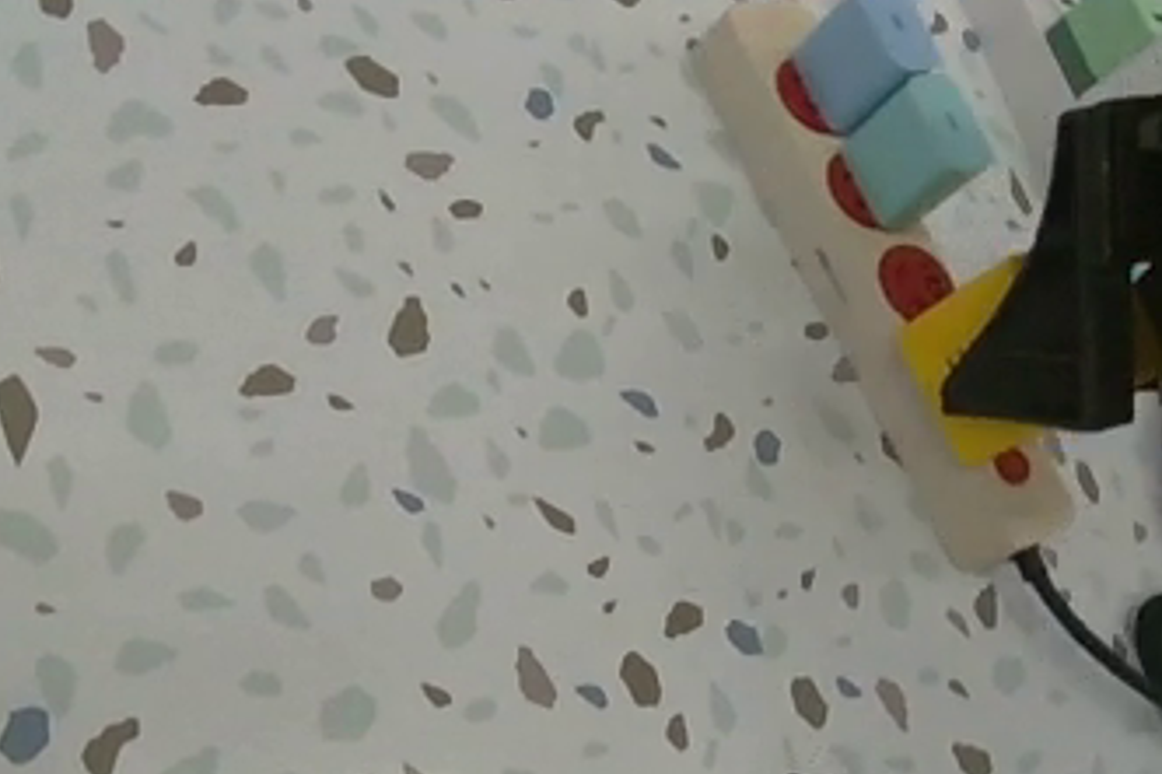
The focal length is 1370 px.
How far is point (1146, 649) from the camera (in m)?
0.572
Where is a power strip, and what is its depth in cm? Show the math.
Location: (866, 274)
Edge pixels: (821, 311), (932, 251)
Apparent span = sqrt((932 - 821)**2 + (311 - 251)**2) = 126 px
Real span ~ 4.9 cm
Distance = focal length * real span / apparent span = 1370 * 4.9 / 126 = 53.3 cm
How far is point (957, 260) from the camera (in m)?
0.612
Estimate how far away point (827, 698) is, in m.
0.482
